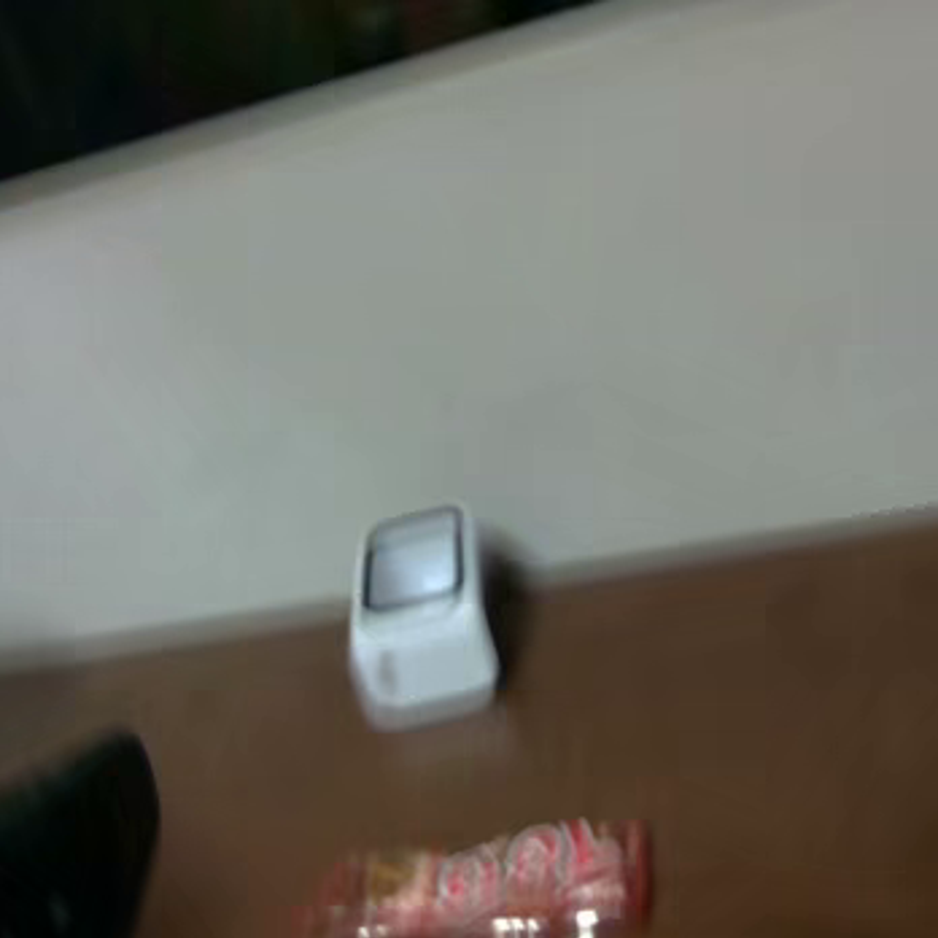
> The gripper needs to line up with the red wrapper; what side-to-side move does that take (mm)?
left by 20
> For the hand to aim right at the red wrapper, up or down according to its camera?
down
